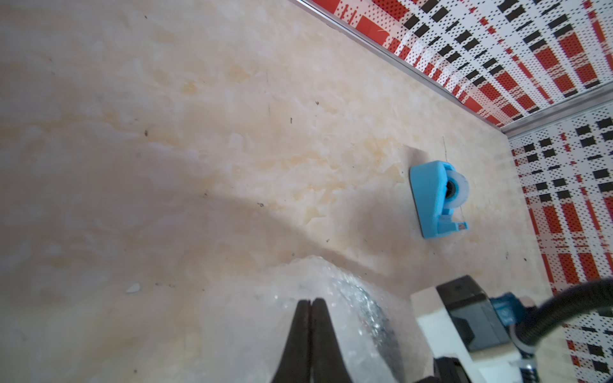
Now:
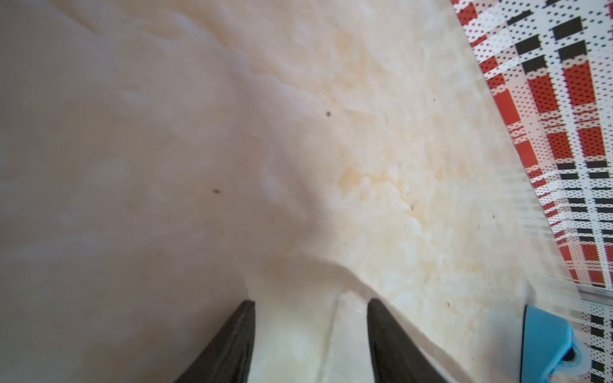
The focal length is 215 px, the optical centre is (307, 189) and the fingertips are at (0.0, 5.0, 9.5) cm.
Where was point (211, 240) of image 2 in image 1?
out of view
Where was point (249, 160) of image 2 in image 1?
out of view
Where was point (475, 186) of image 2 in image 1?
[270, 82]
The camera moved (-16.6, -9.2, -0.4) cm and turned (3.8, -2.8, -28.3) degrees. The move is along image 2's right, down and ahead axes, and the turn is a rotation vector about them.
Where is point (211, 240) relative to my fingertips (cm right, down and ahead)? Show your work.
Same point in image 1: out of view, so can't triangulate
Depth: about 9.0 cm
Right of the camera = (x - centre x) * depth / focal length = (211 - 307) * 9.0 / 215 = -4.0 cm
Down from the camera = (y - centre y) * depth / focal length = (240 - 189) * 9.0 / 215 = 2.1 cm
From the fingertips = (right, down, depth) - fingertips = (-4.0, 2.1, 9.0) - (0.0, 5.0, 9.5) = (-4.0, -2.9, -0.5) cm
Between the fingers? no
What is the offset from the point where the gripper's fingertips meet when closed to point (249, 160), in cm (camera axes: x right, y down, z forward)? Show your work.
Same point in image 1: out of view, so can't triangulate
Depth: about 10.1 cm
Right of the camera = (x - centre x) * depth / focal length = (249 - 307) * 10.1 / 215 = -2.7 cm
Down from the camera = (y - centre y) * depth / focal length = (160 - 189) * 10.1 / 215 = -1.4 cm
From the fingertips = (right, down, depth) - fingertips = (-2.7, -1.4, 10.1) - (0.0, 5.0, 9.5) = (-2.7, -6.4, 0.6) cm
Between the fingers? no
